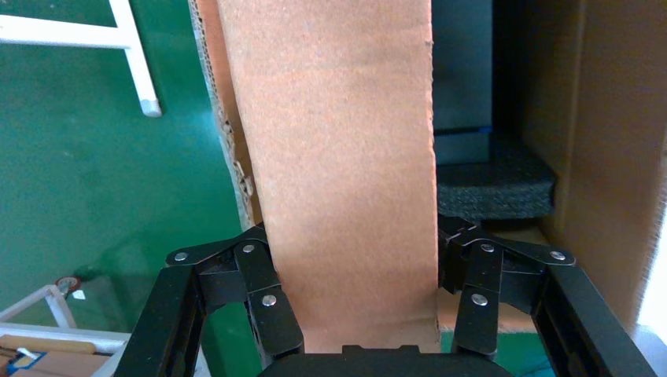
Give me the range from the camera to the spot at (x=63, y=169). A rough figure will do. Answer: The camera is 57 inches from the spot at (x=63, y=169).
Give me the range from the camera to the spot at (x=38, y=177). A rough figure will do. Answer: The camera is 59 inches from the spot at (x=38, y=177).
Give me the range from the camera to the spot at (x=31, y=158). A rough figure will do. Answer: The camera is 58 inches from the spot at (x=31, y=158).
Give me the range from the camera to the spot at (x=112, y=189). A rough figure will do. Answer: The camera is 57 inches from the spot at (x=112, y=189).
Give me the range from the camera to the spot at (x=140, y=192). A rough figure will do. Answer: The camera is 56 inches from the spot at (x=140, y=192).
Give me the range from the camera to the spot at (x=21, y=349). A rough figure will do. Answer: The camera is 47 inches from the spot at (x=21, y=349).
